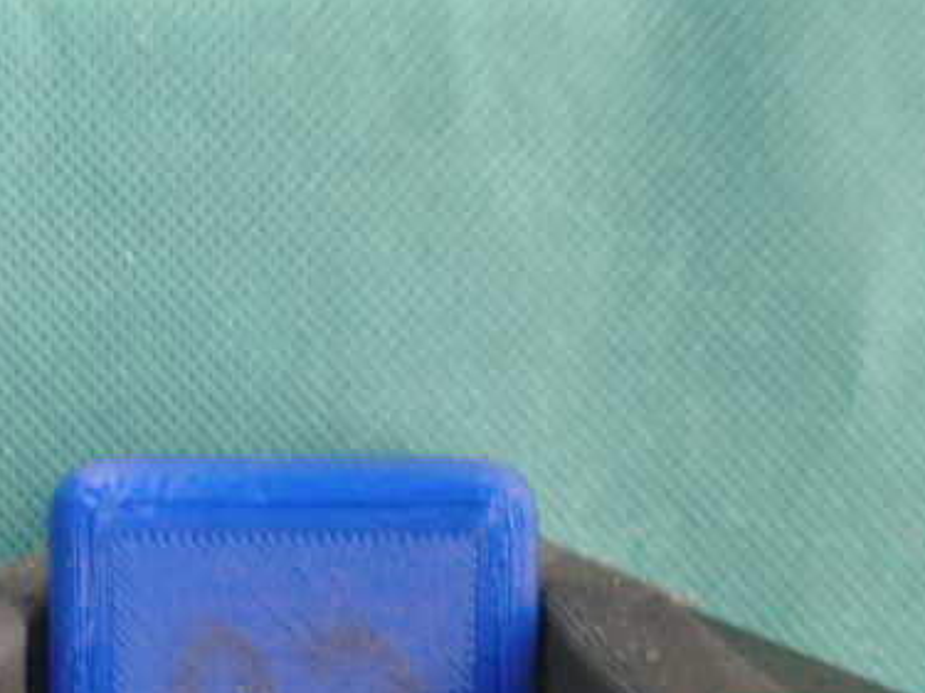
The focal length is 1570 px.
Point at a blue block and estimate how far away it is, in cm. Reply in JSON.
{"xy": [292, 689], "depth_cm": 12.9}
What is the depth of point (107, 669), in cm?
12.9
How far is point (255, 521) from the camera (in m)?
0.128
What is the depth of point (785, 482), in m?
0.172
